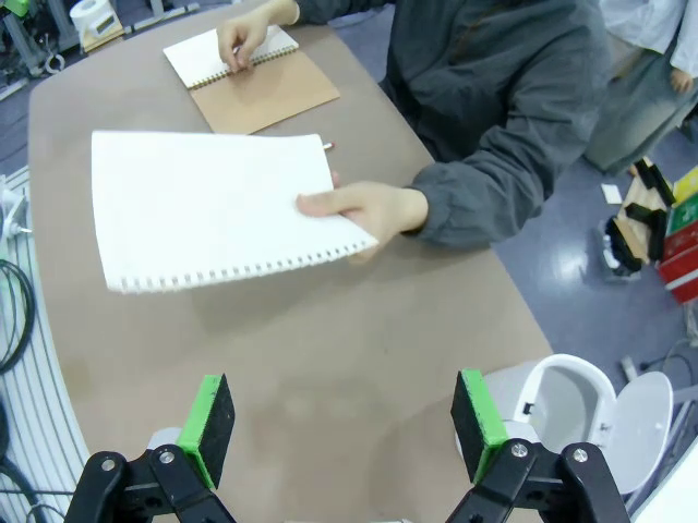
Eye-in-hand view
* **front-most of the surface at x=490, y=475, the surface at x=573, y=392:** the surface at x=490, y=475
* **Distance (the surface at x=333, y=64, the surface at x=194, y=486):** 67.9 centimetres
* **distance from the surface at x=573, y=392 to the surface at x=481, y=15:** 51.6 centimetres
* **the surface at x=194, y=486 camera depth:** 7.8 centimetres
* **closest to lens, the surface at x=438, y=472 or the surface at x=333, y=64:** the surface at x=438, y=472
